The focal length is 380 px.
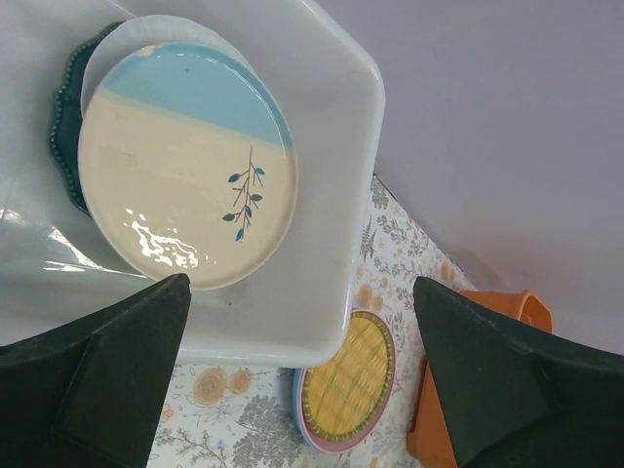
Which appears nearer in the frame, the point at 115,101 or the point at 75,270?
the point at 115,101

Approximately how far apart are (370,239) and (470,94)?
0.27 m

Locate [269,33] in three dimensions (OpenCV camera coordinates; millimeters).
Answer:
(-33, -193, 359)

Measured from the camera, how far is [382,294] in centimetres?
64.3

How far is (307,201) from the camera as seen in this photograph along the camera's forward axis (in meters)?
0.41

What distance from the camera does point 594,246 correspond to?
0.59 metres

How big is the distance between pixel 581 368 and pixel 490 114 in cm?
42.7

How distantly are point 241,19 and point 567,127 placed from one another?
35.0 centimetres

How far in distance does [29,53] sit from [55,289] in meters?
0.18

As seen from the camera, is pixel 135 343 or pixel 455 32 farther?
pixel 455 32

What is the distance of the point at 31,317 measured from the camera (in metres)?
0.27

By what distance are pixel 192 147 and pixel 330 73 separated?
0.17 meters

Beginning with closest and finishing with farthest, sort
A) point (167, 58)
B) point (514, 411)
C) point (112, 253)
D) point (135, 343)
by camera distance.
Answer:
point (514, 411)
point (135, 343)
point (167, 58)
point (112, 253)

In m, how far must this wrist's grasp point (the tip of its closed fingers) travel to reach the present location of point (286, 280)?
0.25

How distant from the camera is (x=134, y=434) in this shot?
0.10m

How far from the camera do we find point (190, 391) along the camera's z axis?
1.287 feet

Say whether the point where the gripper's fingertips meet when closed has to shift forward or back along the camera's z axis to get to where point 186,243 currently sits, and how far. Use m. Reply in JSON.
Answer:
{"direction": "forward", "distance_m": 0.170}

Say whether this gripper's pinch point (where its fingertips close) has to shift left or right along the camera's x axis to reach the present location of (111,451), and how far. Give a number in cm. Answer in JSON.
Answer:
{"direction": "left", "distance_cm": 4.5}

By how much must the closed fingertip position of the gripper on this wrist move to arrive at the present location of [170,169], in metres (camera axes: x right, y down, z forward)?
(-0.107, -0.073, 0.157)

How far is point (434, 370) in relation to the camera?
127mm

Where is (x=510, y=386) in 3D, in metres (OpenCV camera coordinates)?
(0.044, 0.031, 0.080)

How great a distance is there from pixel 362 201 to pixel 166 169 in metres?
0.18

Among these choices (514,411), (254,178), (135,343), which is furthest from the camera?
(254,178)

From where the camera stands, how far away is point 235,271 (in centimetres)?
35.2

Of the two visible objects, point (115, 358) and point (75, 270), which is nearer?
point (115, 358)

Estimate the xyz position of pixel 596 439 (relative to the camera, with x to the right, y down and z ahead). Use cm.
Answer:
(4.6, 3.2, 6.0)

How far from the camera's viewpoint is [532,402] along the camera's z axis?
0.237 feet
